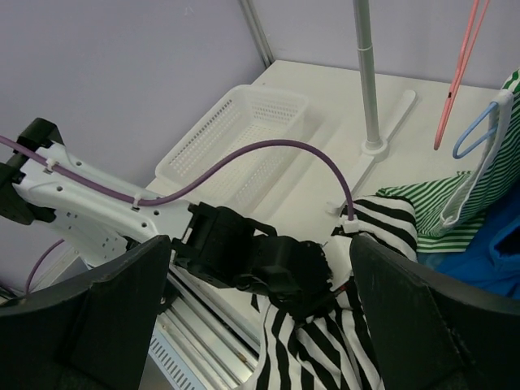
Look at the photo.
Measured only along the gripper's pointing direction, how far away from the fingertips is the green-and-white striped garment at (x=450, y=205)?
Answer: 15 centimetres
fingertips to the striped cloth at (x=326, y=353) under 70 centimetres?
Answer: Yes
To center the gripper on the green-and-white striped garment, go left or right?
Answer: Right
